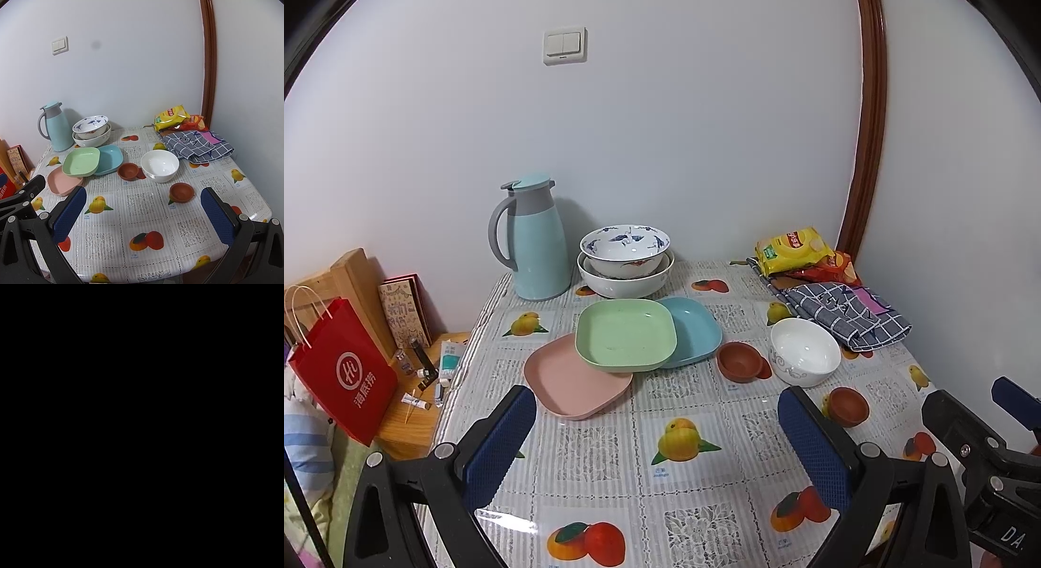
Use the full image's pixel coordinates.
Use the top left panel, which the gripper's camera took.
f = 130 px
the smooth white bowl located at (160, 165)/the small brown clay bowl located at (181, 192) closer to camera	small brown clay bowl
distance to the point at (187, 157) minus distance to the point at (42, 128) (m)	-0.216
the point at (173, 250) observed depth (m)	0.234
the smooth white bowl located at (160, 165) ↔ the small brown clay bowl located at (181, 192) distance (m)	0.131
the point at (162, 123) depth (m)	0.648
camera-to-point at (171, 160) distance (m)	0.447
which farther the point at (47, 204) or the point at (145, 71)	point at (145, 71)
